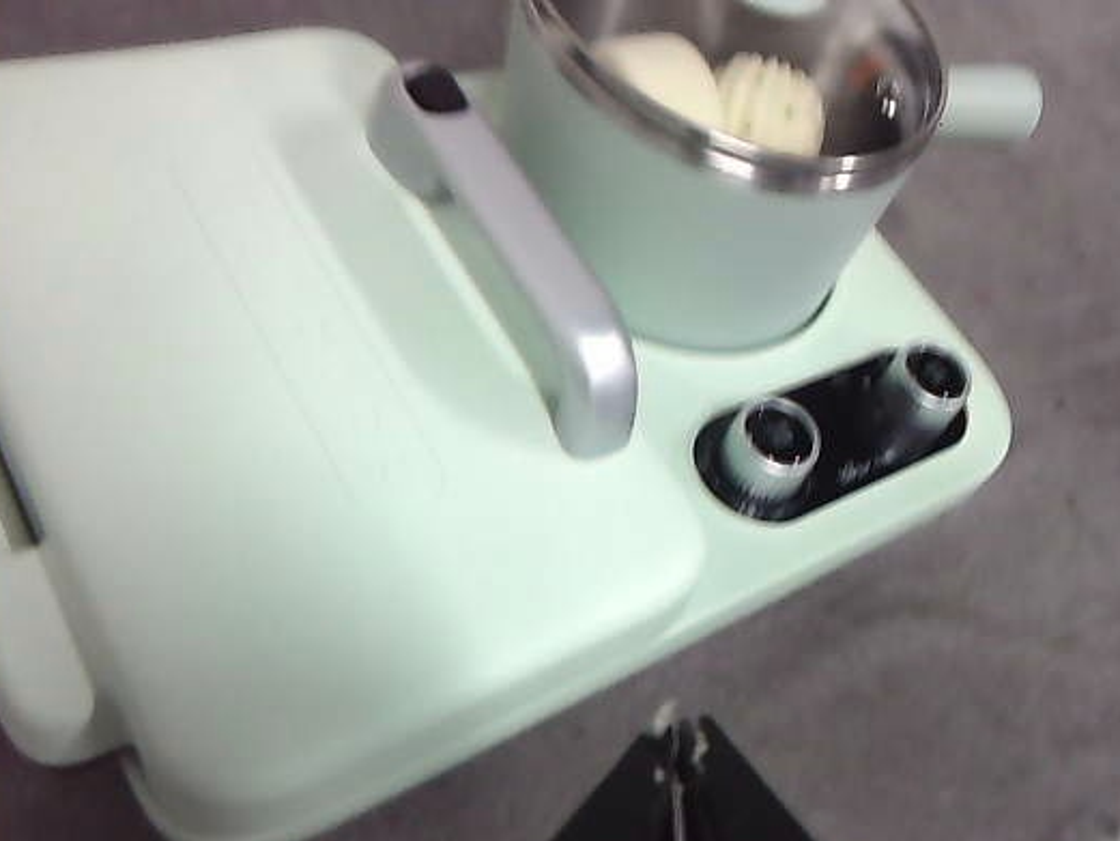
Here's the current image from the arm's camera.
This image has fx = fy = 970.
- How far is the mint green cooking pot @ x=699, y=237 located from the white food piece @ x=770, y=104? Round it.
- roughly 7 cm
